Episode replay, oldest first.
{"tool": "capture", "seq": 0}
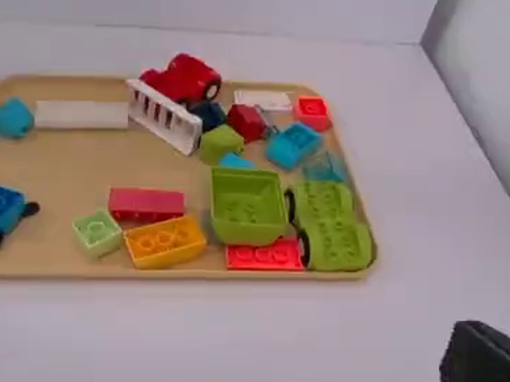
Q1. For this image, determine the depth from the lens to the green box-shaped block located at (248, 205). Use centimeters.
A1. About 49.3 centimeters

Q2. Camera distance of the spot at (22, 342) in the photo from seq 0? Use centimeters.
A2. About 39.5 centimeters

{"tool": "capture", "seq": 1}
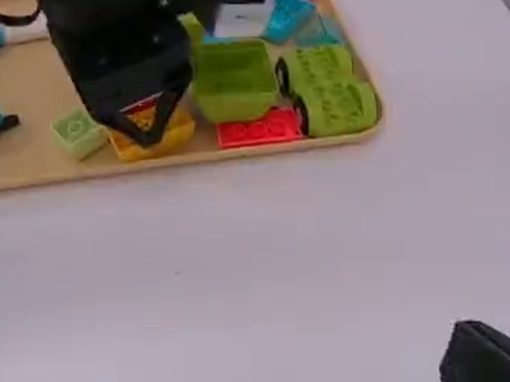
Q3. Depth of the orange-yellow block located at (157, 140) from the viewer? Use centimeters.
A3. About 36.3 centimeters

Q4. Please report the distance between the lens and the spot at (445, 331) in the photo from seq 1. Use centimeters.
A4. About 35.7 centimeters

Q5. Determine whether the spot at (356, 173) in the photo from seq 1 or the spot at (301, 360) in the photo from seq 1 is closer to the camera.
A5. The spot at (301, 360) in the photo from seq 1

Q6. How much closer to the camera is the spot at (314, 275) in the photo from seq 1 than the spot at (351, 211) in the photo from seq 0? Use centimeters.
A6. 13.6 centimeters

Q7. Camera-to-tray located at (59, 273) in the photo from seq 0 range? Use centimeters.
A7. About 43.1 centimeters

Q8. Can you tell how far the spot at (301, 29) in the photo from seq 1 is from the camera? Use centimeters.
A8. About 51.6 centimeters

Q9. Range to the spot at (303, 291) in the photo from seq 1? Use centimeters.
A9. About 36.8 centimeters

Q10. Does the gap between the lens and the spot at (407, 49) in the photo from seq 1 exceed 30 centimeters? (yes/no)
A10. Yes

